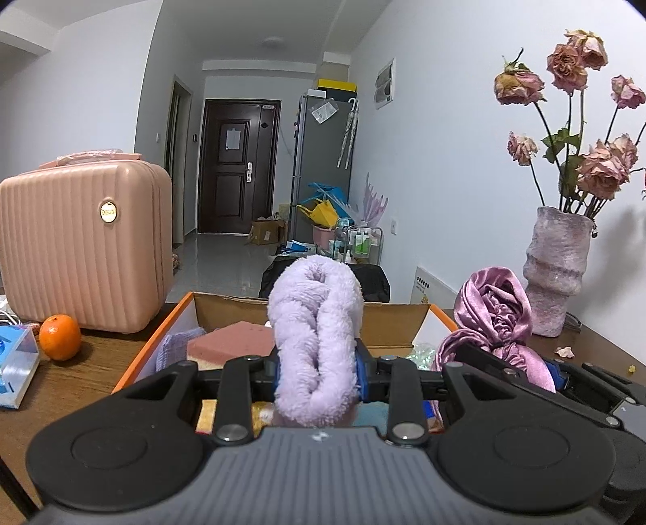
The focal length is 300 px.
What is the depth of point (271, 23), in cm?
239.5
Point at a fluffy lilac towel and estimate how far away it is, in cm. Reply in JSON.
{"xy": [315, 310], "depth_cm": 13.6}
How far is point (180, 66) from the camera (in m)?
2.586
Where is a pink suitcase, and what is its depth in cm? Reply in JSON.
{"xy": [86, 241], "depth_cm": 29.2}
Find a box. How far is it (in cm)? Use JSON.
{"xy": [265, 232], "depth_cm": 403.2}
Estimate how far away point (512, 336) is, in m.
0.148
